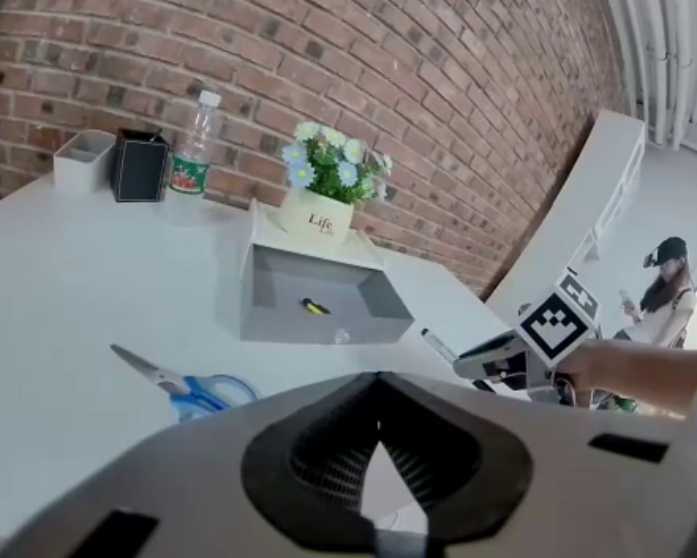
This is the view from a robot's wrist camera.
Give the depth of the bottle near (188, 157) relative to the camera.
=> 318 mm
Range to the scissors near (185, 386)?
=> 191 mm
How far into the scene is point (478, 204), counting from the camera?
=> 853 mm
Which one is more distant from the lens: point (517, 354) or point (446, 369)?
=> point (446, 369)
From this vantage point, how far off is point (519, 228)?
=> 1077 mm
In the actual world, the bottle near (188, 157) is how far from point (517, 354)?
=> 541 mm
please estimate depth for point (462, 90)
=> 535 mm
